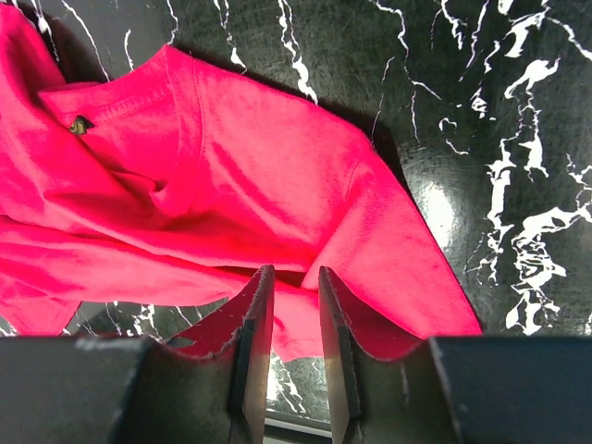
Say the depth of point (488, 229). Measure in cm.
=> Point (488, 229) lies at roughly 20.7 centimeters from the camera.
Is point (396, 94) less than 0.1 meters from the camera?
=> no
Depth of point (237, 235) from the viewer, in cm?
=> The range from the camera to point (237, 235) is 25.7 centimeters.
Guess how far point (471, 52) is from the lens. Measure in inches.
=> Point (471, 52) is at a depth of 6.7 inches.
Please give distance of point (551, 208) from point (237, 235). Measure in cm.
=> The 3D distance between point (551, 208) and point (237, 235) comes to 19.1 centimeters.
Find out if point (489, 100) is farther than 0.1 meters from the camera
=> yes
